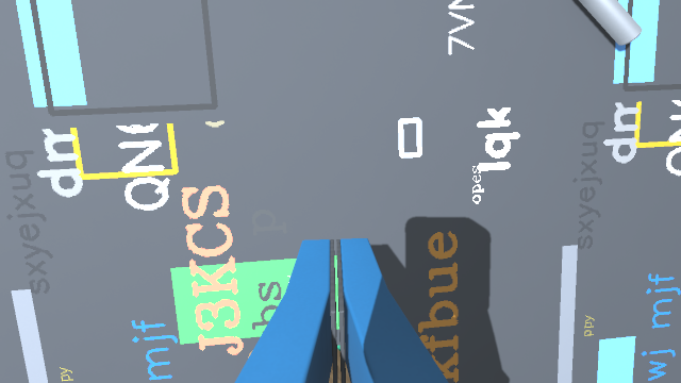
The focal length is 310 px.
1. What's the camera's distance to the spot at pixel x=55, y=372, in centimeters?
It's 14.2 centimeters away.
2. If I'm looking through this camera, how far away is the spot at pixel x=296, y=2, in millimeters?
About 131 millimeters from the camera.
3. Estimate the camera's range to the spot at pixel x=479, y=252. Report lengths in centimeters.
15.2 centimeters, roughly.
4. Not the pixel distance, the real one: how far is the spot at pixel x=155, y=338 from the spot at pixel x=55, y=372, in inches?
About 1.8 inches.
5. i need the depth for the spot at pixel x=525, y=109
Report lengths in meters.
I'd estimate 0.145 meters.
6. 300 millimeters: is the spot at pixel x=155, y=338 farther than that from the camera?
Nope.
